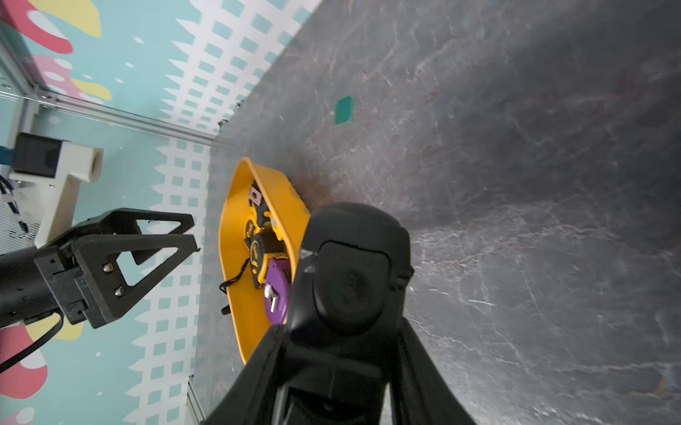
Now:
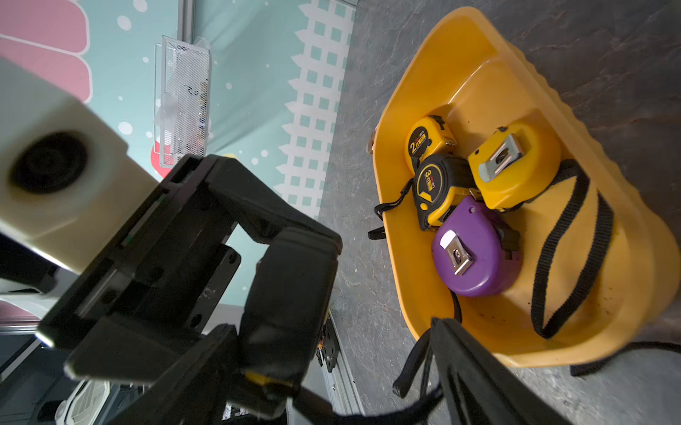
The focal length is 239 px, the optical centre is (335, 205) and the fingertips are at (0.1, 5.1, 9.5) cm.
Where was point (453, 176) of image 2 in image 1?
[264, 247]
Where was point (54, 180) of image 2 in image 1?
out of view
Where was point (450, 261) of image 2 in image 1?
[269, 304]
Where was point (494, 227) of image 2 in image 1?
[285, 271]
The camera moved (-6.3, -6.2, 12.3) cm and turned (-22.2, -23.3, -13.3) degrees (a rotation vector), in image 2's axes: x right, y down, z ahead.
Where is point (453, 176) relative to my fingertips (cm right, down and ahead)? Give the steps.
Match in image 1: (264, 247)
Lens distortion: small
Without the rotation = (264, 247) rotated by (22.2, 23.3, 13.3) degrees = (367, 147)
Disparity in x = 367 - 453 = -86 px
Pixels from centre = 367 - 335 = 32 px
Depth = (focal length · move right - pixels from centre · move ahead) / disparity = (239 · (-6.3) - 32 · 12.3) / (-86) = (-1505.7 - 393.6) / (-86) = -1899.3 / (-86) = 22.1 cm
Right of the camera ≈ 11.0 cm
Down from the camera ≈ -2.5 cm
From the fingertips = (right, down, depth) - fingertips = (11.0, -2.5, 22.1) - (0.1, 5.1, 9.5) = (10.9, -7.6, 12.6) cm
Between the fingers? no
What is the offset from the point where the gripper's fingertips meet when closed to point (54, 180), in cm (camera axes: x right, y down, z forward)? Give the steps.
Match in image 1: out of view, so can't triangulate
Depth ≈ 8.0 cm
Right of the camera = (x - centre x) · depth / focal length = (54 - 335) · 8.0 / 239 = -9.4 cm
Down from the camera = (y - centre y) · depth / focal length = (180 - 205) · 8.0 / 239 = -0.8 cm
From the fingertips = (right, down, depth) - fingertips = (-9.4, -0.8, 8.0) - (0.1, 5.1, 9.5) = (-9.5, -5.9, -1.5) cm
Between the fingers? no
